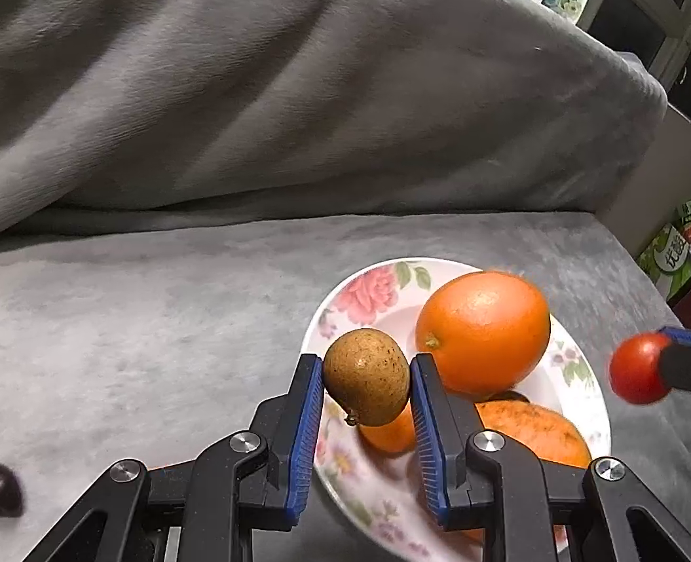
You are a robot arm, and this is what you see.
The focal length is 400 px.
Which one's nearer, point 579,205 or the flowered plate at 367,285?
flowered plate at 367,285
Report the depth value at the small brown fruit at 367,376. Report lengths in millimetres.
110
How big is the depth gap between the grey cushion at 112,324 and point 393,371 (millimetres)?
72
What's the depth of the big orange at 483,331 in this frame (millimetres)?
176
